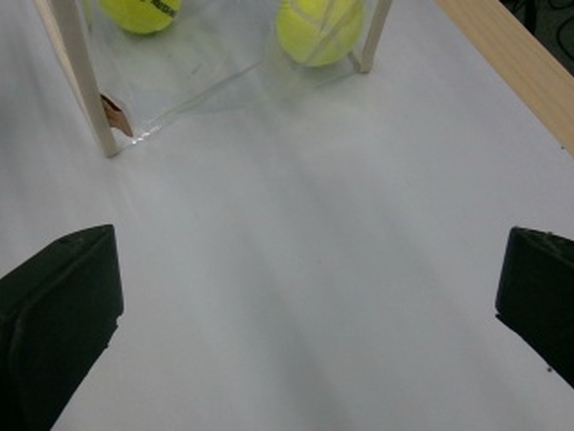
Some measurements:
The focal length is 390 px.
Query: How far is the bag at column 79, row 72 from pixel column 348, row 406?
Result: ~9.6 inches.
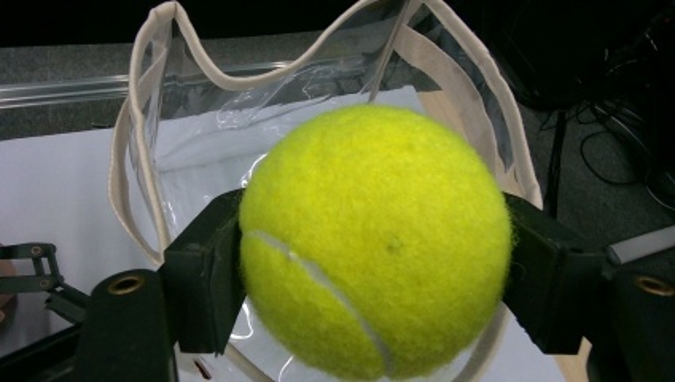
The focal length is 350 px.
Query: How far is pixel column 215, row 182 from pixel column 187, row 314?
Result: ~13.0 inches.
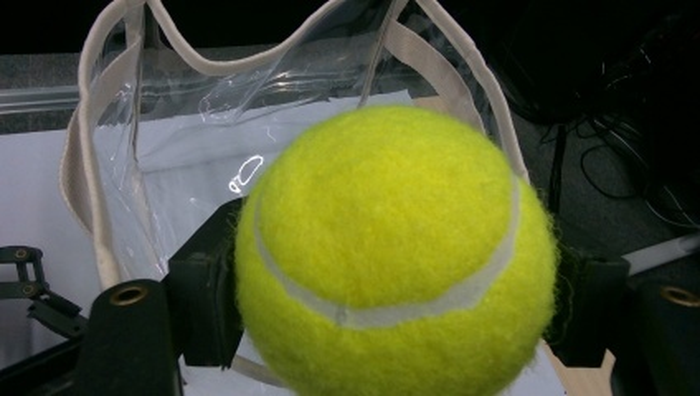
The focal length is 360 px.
Query: How far is pixel column 146, row 111 from pixel column 525, row 101?
Result: ~61.3 inches.
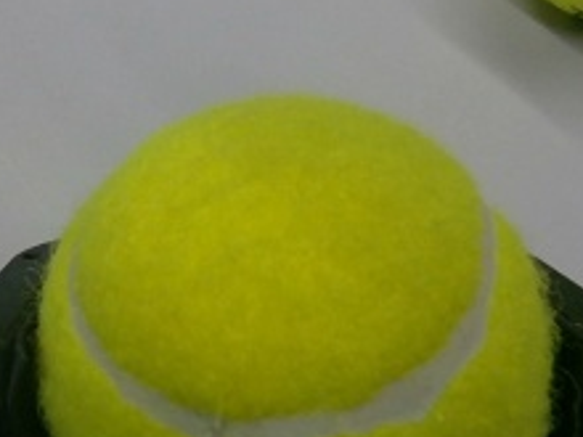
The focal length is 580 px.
Query: How far is pixel column 208, row 189 from pixel column 335, row 88?
Result: ~4.4 inches.
